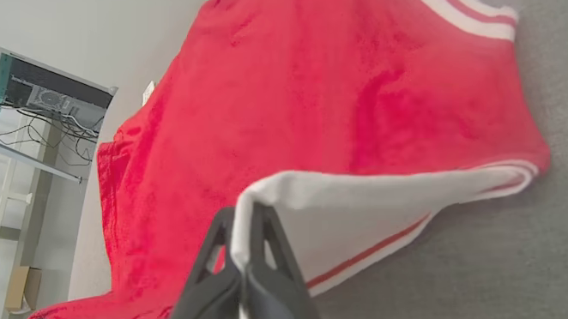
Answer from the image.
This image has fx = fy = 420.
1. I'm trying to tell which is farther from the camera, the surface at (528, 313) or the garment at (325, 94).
the garment at (325, 94)
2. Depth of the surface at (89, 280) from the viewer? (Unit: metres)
0.513 m
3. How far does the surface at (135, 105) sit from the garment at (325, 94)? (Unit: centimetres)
40.8 cm
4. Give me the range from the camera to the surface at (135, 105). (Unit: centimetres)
57.7 cm
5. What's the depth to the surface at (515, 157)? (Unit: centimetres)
16.8 cm
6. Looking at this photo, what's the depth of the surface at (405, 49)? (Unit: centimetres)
21.3 cm
